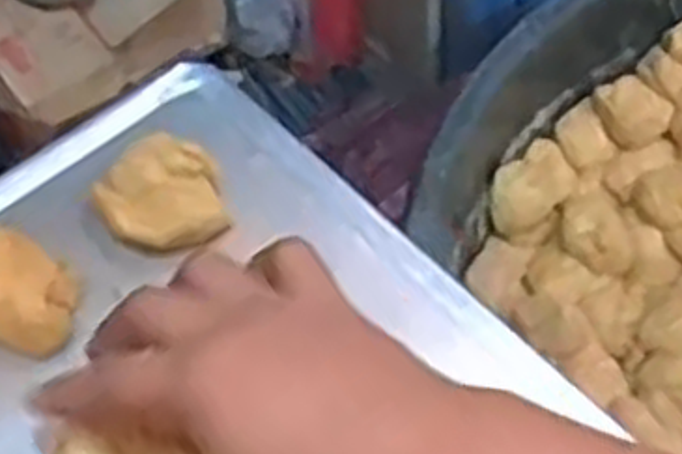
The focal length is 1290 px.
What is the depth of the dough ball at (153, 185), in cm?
53.2
